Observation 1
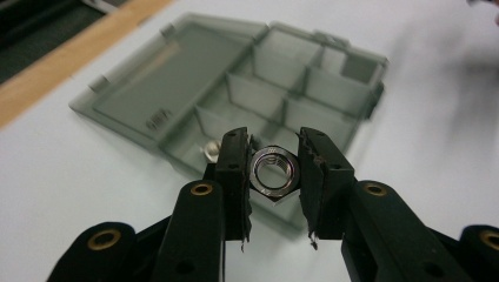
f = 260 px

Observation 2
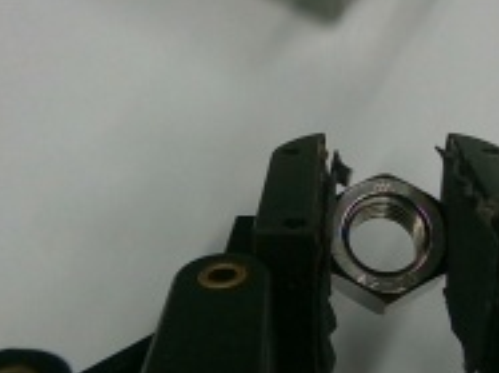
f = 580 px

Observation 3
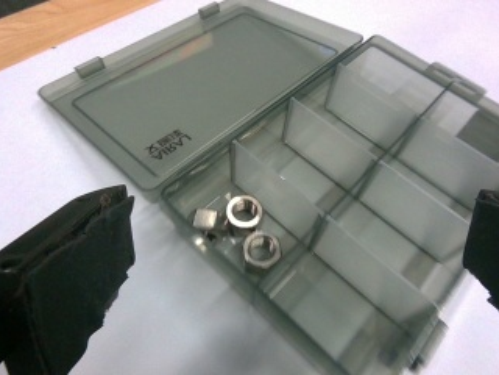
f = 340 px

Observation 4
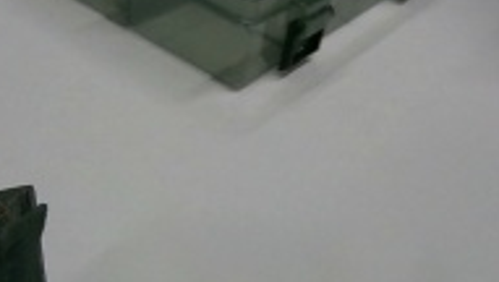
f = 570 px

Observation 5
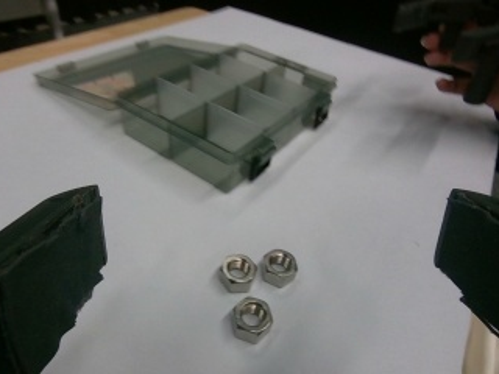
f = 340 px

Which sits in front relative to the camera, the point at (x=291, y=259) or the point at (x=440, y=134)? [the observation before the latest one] the point at (x=291, y=259)
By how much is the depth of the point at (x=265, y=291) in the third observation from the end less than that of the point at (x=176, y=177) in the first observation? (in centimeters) 5.2 cm
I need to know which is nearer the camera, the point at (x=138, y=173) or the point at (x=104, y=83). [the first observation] the point at (x=138, y=173)
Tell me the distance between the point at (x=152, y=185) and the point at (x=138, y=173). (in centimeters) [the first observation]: 2.0 cm
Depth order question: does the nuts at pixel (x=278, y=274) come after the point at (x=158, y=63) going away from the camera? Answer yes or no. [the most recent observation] no
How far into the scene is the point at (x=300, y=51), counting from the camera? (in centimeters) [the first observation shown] 29.0 cm
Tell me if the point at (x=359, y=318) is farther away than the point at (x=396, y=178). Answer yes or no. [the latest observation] no
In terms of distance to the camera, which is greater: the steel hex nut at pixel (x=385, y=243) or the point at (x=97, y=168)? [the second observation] the point at (x=97, y=168)
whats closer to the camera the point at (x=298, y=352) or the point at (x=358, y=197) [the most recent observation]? the point at (x=298, y=352)
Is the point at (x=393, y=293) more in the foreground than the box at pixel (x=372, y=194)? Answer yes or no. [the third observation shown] yes
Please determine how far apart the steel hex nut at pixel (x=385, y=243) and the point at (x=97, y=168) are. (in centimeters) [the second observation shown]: 7.5 cm
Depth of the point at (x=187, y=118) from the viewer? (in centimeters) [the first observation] 22.5 cm
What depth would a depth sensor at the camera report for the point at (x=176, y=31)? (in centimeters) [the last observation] 53.6 cm
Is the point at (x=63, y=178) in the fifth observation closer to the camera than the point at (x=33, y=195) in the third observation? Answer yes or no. no
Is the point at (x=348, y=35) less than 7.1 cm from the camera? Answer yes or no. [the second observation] no
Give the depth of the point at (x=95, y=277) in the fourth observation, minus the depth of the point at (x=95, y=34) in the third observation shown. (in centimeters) -12.9 cm
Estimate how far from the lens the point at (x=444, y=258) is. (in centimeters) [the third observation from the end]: 18.9 cm
